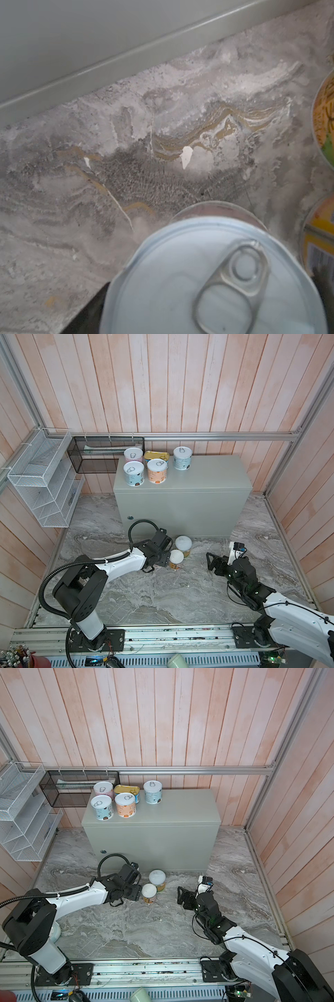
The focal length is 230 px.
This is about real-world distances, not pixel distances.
distance the point at column 19, row 10 to the point at column 301, row 113: 0.139 m
closer to camera (the point at column 161, row 202 vs the point at column 230, row 325): The point at column 230, row 325
camera-to-point at column 13, row 157 distance: 0.169 m
farther object (the point at column 301, row 113 | the point at column 19, row 10): The point at column 301, row 113
front-most of the point at column 3, row 318, the point at column 217, row 124: The point at column 217, row 124
